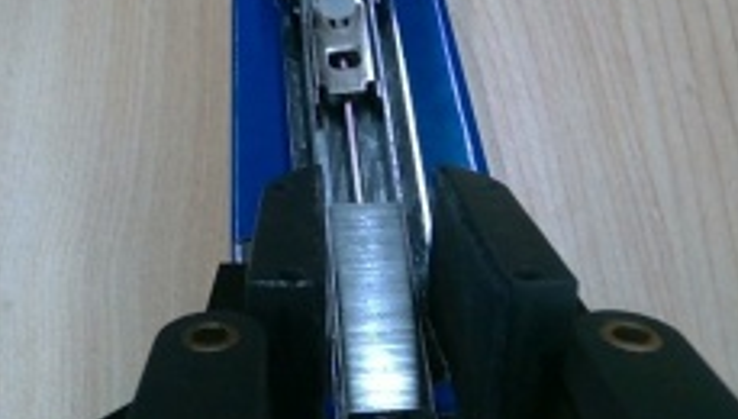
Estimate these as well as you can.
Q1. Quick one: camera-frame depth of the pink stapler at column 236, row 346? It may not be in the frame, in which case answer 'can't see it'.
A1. can't see it

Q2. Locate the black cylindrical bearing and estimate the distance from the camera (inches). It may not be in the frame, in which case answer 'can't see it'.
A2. can't see it

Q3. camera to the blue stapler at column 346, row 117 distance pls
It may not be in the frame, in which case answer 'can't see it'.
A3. Approximately 5.4 in.

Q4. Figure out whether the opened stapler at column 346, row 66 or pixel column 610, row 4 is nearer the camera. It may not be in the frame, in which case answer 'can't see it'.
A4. It looks like the opened stapler at column 346, row 66 is nearer.

